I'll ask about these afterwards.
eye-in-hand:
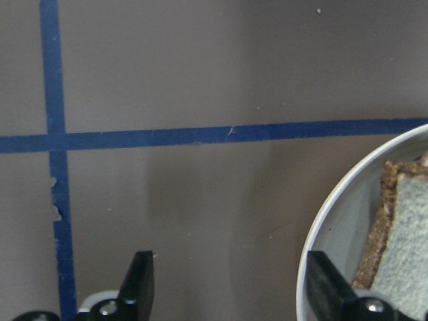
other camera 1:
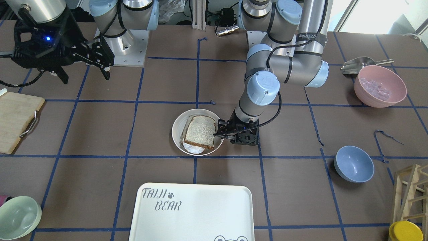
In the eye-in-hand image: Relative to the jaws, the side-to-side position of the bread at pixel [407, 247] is 0.099 metres right.
